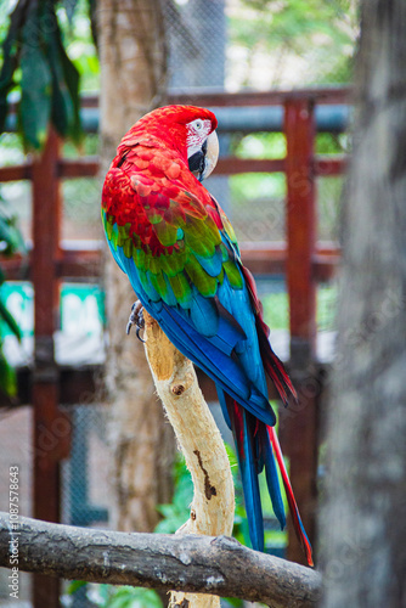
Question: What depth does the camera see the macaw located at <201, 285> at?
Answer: ~1.49 m

